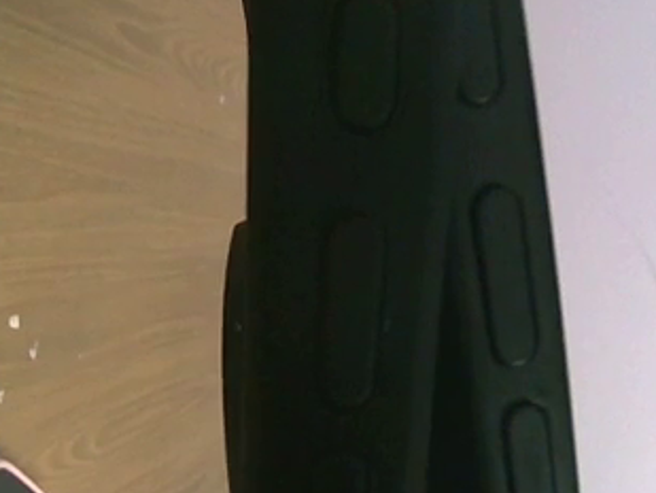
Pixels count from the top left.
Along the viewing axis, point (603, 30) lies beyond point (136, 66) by 26 centimetres.
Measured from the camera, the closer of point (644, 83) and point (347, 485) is point (347, 485).
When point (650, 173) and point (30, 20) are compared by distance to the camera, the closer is point (30, 20).
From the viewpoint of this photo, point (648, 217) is 67 centimetres away.
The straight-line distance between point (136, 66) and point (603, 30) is 41 centimetres.
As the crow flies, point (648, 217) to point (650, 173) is 3 centimetres.
